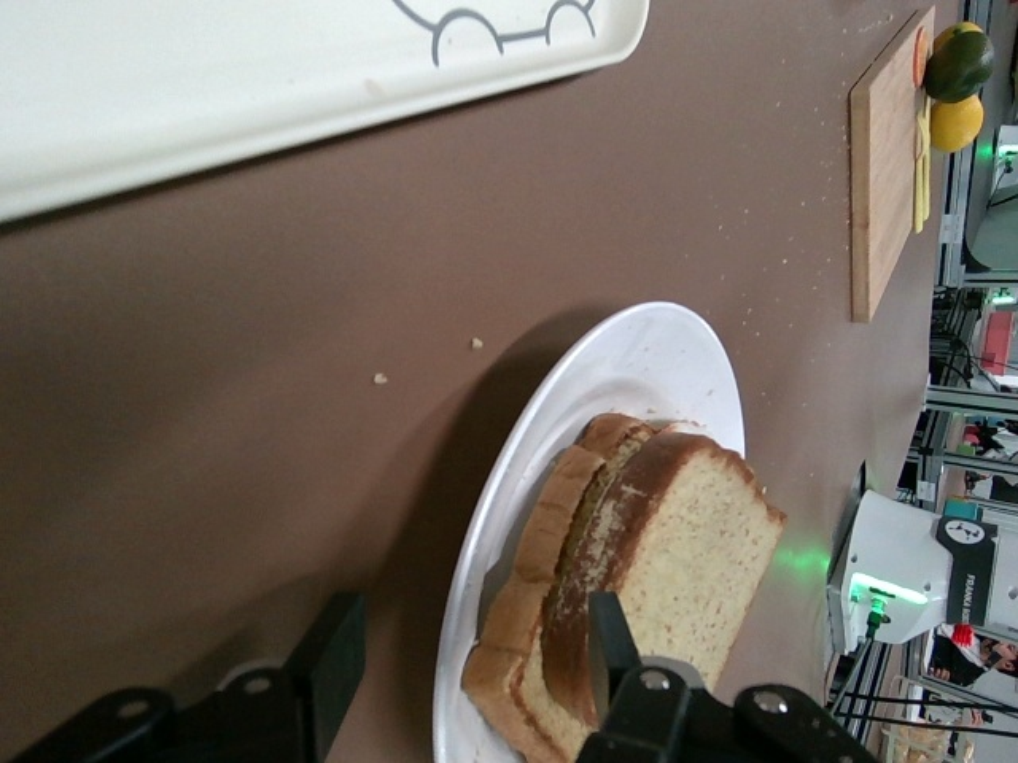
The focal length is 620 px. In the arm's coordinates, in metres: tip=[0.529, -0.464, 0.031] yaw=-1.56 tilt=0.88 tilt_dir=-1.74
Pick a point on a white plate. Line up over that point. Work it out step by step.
White plate: pixel (652, 361)
Where the gripper would land: (454, 611)
Gap right in the image: about 0.125 m
Gap up in the image: about 0.050 m
Image right, in the arm's axes = (cos(yaw), sin(yaw)) = (cos(-1.56), sin(-1.56)) = (0.011, -1.000)
Image up, in the arm's axes = (-sin(yaw), cos(yaw)) = (1.000, 0.011)
Move = gap right * image right + gap up * image up = 0.125 * (0.011, -1.000) + 0.050 * (1.000, 0.011) = (0.051, -0.124) m
Goal = tip + move = (0.529, -0.464) + (0.051, -0.124) = (0.580, -0.588) m
Length of the move = sqrt(0.051^2 + (-0.124)^2) = 0.134 m
Lined up already (within 0.02 m)? 0.134 >= 0.02, so no
